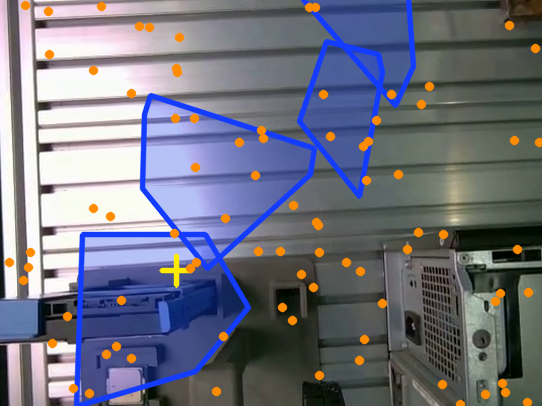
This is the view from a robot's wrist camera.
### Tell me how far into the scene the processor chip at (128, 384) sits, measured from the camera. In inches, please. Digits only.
14

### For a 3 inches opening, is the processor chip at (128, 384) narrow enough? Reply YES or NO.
YES

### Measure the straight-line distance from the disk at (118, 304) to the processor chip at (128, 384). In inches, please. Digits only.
7

